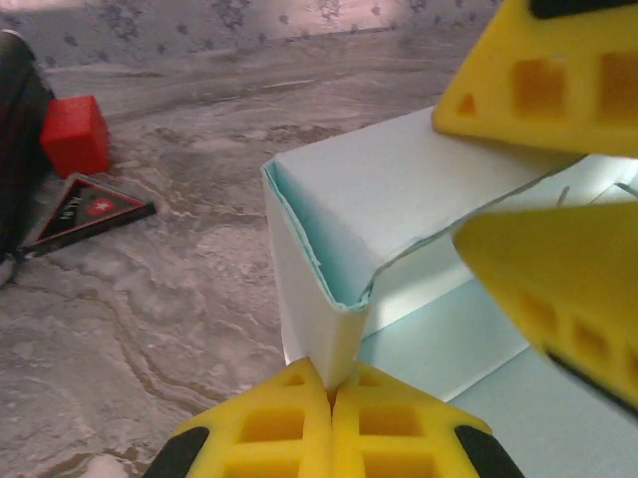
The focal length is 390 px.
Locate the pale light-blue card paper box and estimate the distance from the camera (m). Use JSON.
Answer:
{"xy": [399, 190], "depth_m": 0.071}

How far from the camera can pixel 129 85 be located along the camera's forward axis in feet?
1.200

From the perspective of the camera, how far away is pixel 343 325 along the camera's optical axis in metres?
0.062

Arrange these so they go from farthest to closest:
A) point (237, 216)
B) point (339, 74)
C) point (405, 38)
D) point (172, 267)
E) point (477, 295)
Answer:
1. point (405, 38)
2. point (339, 74)
3. point (237, 216)
4. point (172, 267)
5. point (477, 295)

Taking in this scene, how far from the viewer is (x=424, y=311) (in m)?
0.179

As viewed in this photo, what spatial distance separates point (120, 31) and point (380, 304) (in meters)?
0.432

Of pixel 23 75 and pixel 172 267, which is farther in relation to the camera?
pixel 23 75

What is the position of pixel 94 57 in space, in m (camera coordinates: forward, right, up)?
(0.430, -0.255, 0.203)

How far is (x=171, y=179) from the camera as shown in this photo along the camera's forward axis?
0.852 ft

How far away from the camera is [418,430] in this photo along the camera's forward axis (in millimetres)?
65

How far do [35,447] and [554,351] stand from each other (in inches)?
6.93

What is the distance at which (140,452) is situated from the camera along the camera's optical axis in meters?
0.142

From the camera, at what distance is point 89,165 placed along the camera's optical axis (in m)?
0.260

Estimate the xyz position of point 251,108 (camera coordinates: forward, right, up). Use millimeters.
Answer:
(330, -61, 111)

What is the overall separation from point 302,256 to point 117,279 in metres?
0.167

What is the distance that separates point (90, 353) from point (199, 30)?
0.397 m

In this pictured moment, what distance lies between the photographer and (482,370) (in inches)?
6.24

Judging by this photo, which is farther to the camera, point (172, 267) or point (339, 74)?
point (339, 74)
